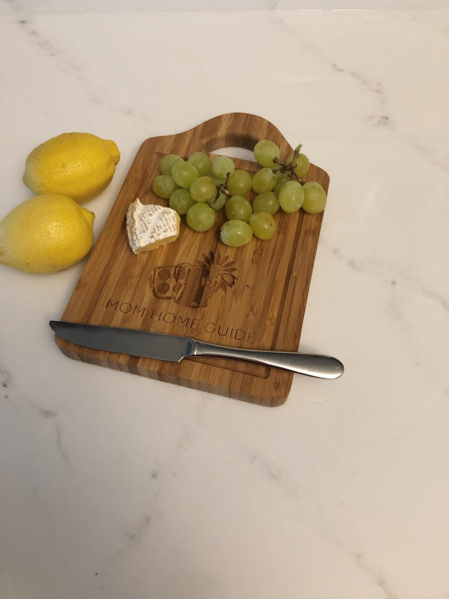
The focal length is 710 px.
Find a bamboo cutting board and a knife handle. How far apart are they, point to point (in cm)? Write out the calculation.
Bamboo cutting board: pixel (202, 278), depth ~ 60.8 cm
Knife handle: pixel (278, 360), depth ~ 55.6 cm
Gap in the image plane ~ 9.0 cm
Depth gap = 60.8 - 55.6 = 5.2 cm
Total distance = sqrt(gap in the image plane**2 + depth gap**2) = sqrt(9.0**2 + 5.2**2) = 10.4 cm
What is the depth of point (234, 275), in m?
0.61
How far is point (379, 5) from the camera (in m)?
0.82
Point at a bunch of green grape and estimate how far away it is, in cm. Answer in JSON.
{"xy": [234, 191], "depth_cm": 63.1}
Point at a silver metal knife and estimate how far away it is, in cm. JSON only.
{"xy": [188, 349], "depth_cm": 55.9}
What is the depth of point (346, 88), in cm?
77.2
